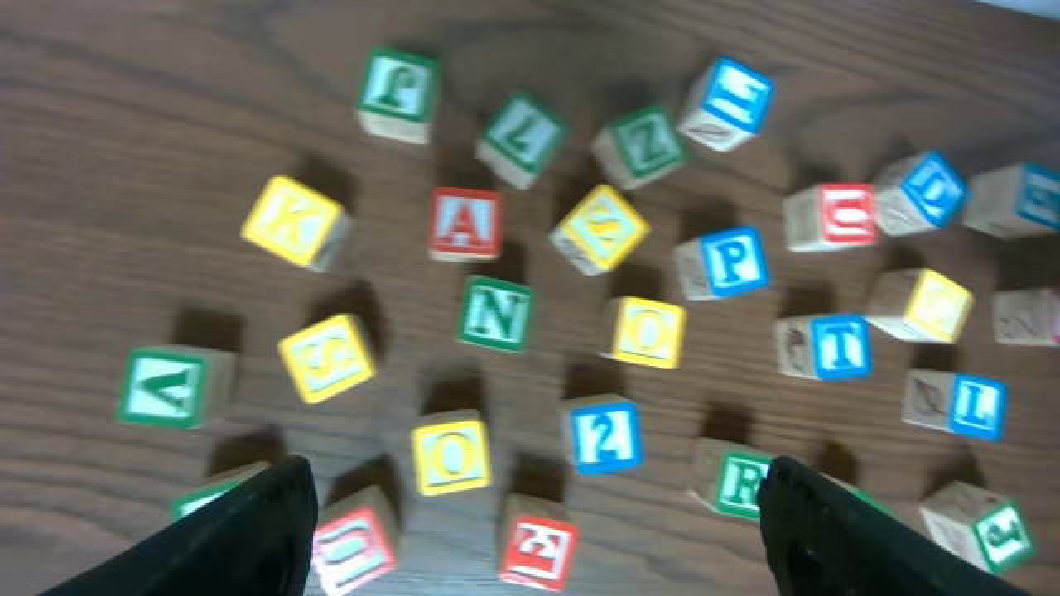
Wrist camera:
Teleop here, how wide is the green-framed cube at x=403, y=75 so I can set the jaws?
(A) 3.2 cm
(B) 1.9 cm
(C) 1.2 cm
(A)
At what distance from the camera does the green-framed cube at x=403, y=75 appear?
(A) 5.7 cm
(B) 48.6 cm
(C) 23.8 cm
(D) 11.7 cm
(C)
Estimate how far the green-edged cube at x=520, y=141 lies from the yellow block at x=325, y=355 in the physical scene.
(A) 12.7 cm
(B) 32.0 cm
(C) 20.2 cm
(A)
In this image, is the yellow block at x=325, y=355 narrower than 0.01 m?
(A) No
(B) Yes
(A)
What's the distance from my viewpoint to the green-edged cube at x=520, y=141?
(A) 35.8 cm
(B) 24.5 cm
(B)
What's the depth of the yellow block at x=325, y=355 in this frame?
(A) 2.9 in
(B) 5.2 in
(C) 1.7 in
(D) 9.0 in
(D)
